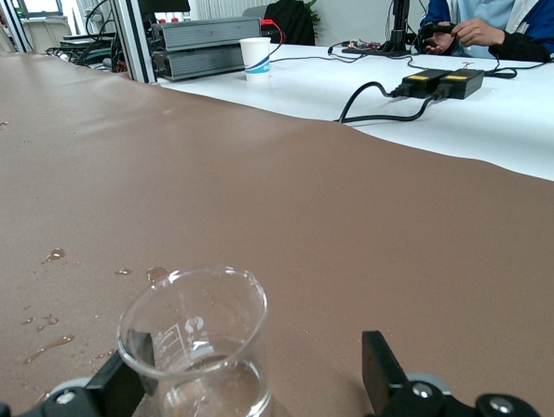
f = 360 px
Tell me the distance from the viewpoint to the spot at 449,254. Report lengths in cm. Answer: 23.6 cm
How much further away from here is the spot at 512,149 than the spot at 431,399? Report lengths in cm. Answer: 29.5 cm
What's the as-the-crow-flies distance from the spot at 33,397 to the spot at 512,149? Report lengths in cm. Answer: 46.4 cm
